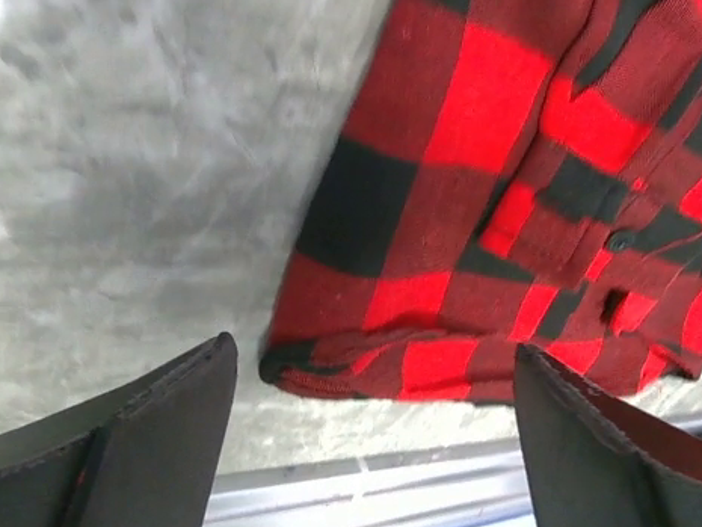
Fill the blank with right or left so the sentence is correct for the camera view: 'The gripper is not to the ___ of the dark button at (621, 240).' Right
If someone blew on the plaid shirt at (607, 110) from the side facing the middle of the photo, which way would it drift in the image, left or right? Right
